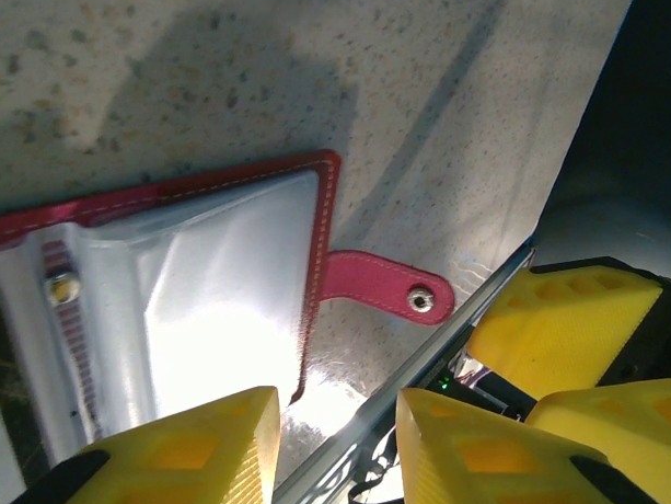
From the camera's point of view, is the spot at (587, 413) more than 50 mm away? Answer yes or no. Yes.
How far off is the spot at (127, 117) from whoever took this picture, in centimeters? 7.8 cm.
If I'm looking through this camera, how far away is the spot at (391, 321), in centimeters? 24.8 cm.
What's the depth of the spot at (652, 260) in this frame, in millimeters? 519 mm.
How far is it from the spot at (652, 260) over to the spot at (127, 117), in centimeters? 61.5 cm.
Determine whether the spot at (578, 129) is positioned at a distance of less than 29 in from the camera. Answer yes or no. Yes.
